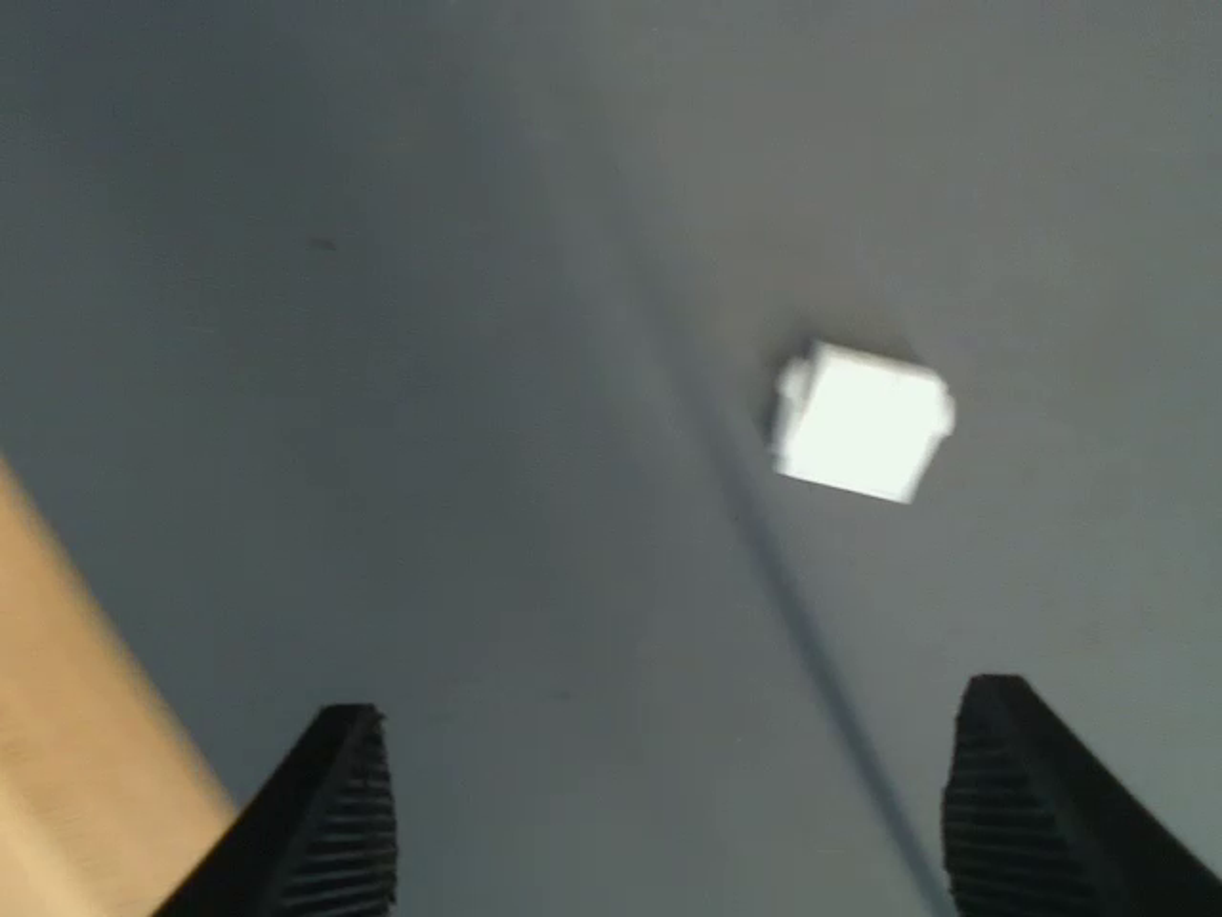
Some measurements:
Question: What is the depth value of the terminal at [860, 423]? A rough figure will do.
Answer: The camera is 22 cm from the terminal at [860, 423].

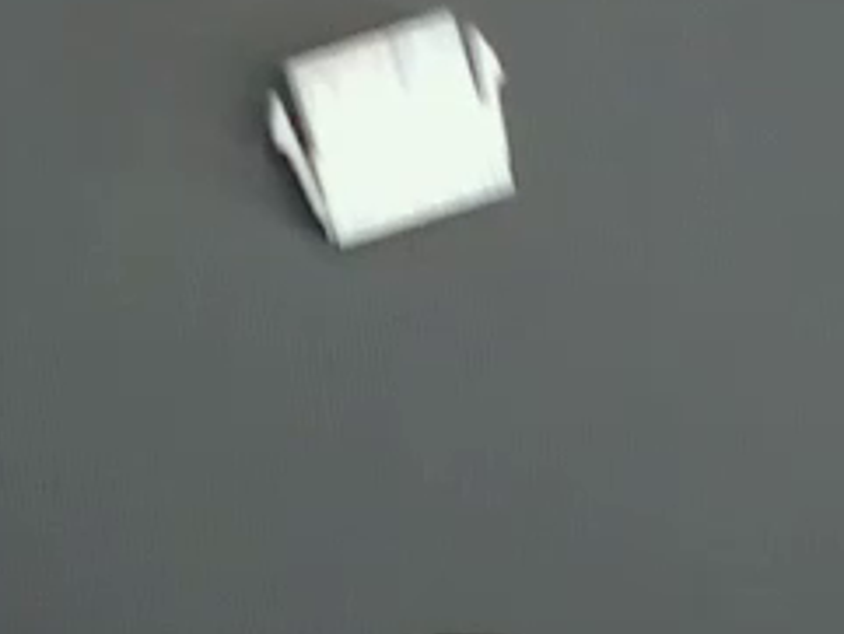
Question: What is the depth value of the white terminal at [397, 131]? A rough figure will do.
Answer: The camera is 28 cm from the white terminal at [397, 131].

